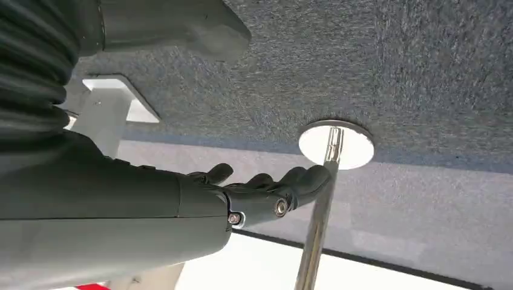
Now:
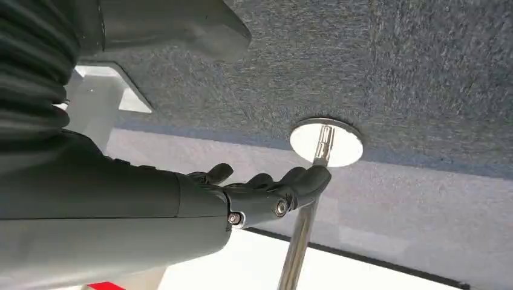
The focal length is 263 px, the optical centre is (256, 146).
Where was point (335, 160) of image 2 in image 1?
[345, 162]
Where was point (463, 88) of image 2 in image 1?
[477, 82]
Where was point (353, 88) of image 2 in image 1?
[361, 88]
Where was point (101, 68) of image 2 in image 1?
[109, 80]
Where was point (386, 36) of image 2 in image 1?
[393, 33]
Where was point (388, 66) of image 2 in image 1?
[396, 63]
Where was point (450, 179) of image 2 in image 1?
[467, 177]
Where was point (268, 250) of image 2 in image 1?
[284, 258]
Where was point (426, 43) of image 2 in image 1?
[435, 37]
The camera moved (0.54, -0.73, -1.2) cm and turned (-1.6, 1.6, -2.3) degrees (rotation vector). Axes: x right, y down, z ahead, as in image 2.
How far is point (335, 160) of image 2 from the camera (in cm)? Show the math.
Same point in image 1: (345, 162)
Lens distortion: small
With the camera's turn undone = (345, 162) rotated by (1.6, -1.6, 2.3) degrees = (336, 158)
Disparity in y = 158 - 160 = -2 px, too small to triangulate
Depth ≈ 113.3 cm
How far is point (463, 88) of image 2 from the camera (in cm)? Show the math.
Same point in image 1: (477, 82)
Lens distortion: small
With the camera's turn undone = (477, 82) rotated by (1.6, -1.6, 2.3) degrees = (469, 84)
Disparity in x = 469 - 463 = 6 px, too small to triangulate
Depth ≈ 72.9 cm
